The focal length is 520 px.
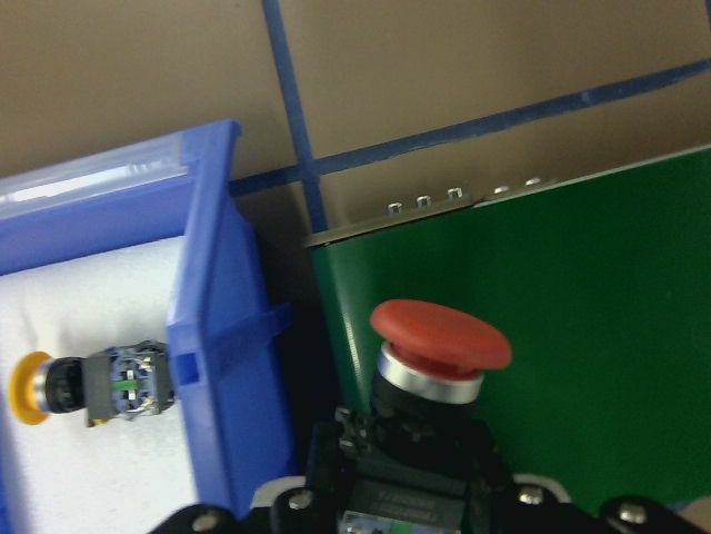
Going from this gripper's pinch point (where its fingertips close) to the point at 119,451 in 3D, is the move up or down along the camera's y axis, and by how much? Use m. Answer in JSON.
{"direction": "down", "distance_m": 0.047}

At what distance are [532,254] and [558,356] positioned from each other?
0.157ft

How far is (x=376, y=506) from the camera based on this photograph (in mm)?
134

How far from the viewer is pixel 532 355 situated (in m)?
0.234

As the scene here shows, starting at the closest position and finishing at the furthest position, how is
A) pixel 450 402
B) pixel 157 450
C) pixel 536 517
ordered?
pixel 536 517
pixel 450 402
pixel 157 450

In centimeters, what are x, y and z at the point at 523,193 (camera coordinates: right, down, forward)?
(7.5, -3.4, 23.4)

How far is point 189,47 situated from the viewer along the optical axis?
312mm

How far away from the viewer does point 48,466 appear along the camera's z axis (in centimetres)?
29.9

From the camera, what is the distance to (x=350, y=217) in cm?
30.9

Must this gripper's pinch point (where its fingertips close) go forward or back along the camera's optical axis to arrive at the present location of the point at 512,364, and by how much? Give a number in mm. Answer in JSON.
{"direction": "forward", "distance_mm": 75}

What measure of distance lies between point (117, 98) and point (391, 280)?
0.213 meters

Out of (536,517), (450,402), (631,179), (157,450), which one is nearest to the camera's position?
(536,517)

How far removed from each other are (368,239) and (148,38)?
19.9 cm

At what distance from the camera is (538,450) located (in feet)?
0.769

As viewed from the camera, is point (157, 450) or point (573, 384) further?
point (157, 450)

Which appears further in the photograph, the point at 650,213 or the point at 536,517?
the point at 650,213

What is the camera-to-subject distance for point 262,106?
12.21 inches

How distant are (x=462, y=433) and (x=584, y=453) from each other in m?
0.124

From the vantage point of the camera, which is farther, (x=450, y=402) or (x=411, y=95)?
(x=411, y=95)

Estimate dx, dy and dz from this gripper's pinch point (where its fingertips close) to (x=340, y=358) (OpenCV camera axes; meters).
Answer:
(-0.021, -0.015, 0.085)

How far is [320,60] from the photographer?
0.306 metres

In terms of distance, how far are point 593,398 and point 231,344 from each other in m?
0.162

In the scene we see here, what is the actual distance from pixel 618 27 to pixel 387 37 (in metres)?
0.131

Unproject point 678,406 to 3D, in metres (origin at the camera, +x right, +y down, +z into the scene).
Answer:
(0.143, 0.061, 0.230)

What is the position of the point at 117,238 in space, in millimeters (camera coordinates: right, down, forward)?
(-133, -17, 283)

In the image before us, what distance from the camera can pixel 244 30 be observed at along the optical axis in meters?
0.309

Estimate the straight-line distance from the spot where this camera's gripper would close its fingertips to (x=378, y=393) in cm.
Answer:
2.9
